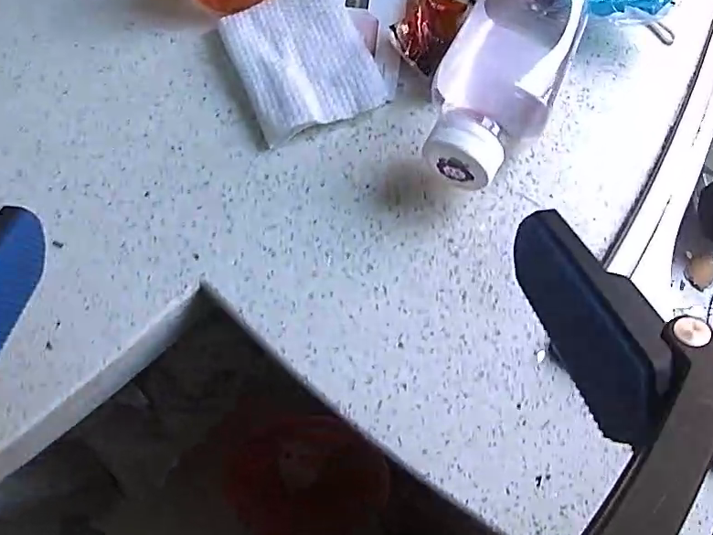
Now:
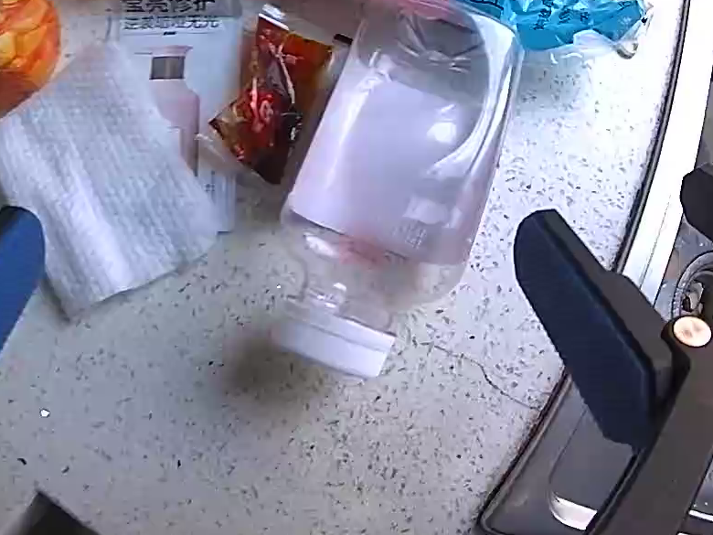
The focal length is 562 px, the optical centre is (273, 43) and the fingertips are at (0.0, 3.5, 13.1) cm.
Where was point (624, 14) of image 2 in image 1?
out of view
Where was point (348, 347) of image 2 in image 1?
[478, 143]
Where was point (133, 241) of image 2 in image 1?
[327, 95]
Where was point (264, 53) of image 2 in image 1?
out of view
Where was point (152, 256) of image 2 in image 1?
[339, 105]
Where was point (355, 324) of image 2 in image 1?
[482, 129]
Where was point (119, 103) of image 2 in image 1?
[326, 11]
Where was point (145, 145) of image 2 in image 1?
[342, 39]
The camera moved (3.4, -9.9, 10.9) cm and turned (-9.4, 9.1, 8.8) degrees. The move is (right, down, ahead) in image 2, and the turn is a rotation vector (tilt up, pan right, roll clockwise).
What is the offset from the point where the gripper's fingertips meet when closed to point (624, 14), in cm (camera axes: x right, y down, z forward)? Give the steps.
Match in image 1: out of view, so can't triangulate
Depth: about 20.4 cm
Right of the camera: about 14.9 cm
Down from the camera: about -1.3 cm
From the fingertips = (right, down, depth) - fingertips = (14.9, -1.3, 20.4) - (0.0, 3.5, 13.1) = (14.9, -4.8, 7.3) cm
Between the fingers? no
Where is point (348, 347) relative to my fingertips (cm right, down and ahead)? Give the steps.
Match in image 1: (478, 143)
Lens distortion: too large to triangulate
Depth: about 15.0 cm
Right of the camera: about 2.3 cm
Down from the camera: about 9.1 cm
From the fingertips = (right, down, depth) - fingertips = (2.3, 9.1, 15.0) - (0.0, 3.5, 13.1) = (2.3, 5.6, 1.9) cm
Between the fingers? no
